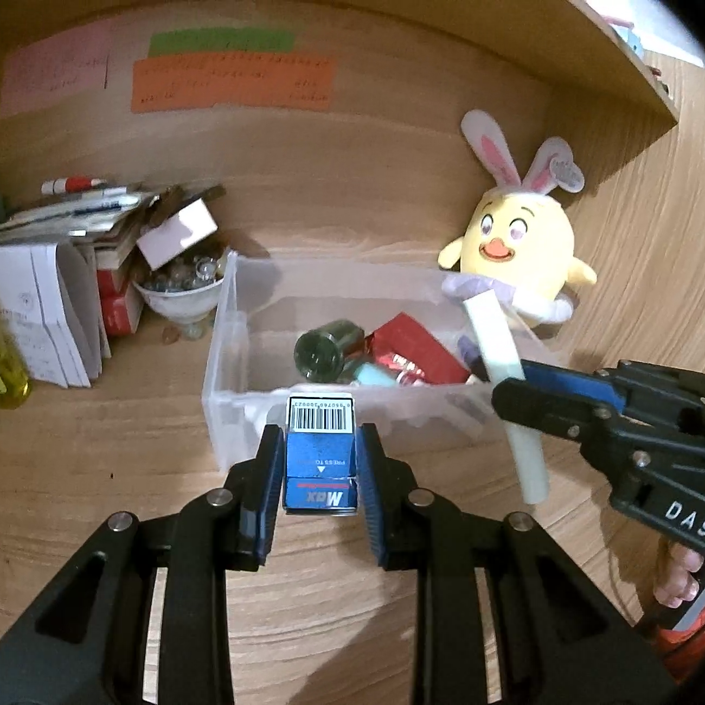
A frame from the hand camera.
Q1. If every pixel's x were replaced by width minus x, which side would the yellow chick plush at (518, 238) land on, left or right?
A1. left

Q2. Bucketing x into two bins where bin 0 is the left half, which does the yellow chick plush fall in, column 1 or column 0?
A2. column 1

